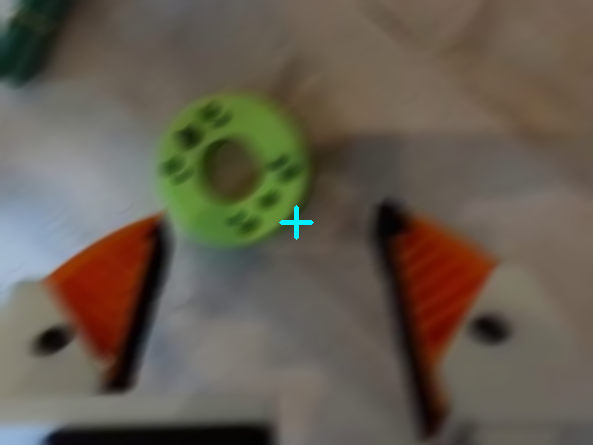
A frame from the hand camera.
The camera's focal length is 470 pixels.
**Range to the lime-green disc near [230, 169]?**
0.296 m

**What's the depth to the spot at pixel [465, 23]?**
0.290 m

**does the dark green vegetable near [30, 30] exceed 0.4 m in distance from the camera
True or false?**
false

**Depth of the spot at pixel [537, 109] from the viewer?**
0.291 m

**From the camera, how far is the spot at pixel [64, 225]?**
0.308 m

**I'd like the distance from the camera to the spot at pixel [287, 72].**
0.296 m

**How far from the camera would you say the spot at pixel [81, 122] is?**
0.303 m

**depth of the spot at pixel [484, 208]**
0.296 m

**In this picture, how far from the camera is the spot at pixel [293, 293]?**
0.305 m

